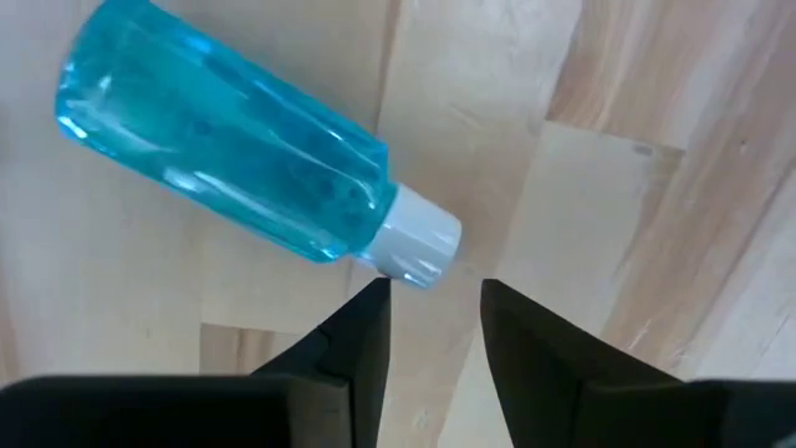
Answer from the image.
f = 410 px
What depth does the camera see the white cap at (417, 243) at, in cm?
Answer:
10
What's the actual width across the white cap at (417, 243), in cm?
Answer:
2
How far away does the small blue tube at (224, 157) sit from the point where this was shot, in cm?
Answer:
9
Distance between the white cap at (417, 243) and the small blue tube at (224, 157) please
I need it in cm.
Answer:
5
